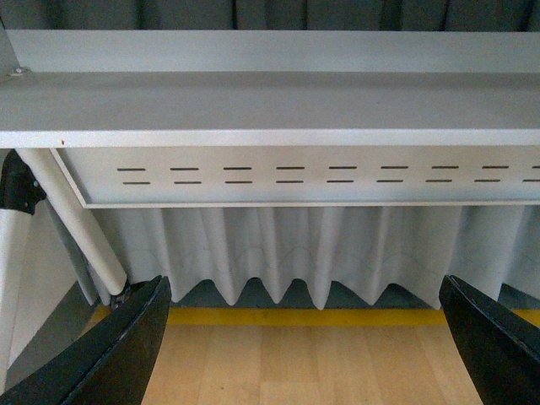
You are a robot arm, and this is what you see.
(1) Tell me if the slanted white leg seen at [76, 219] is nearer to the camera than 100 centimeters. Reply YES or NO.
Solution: YES
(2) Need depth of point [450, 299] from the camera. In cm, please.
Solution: About 9.3 centimeters
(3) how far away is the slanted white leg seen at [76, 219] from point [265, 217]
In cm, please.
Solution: About 35.7 centimeters
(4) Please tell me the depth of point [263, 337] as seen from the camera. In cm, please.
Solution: About 73.7 centimeters
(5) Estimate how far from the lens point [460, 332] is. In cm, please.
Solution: About 8.9 centimeters
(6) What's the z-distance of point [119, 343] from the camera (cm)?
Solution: About 7.2 centimeters
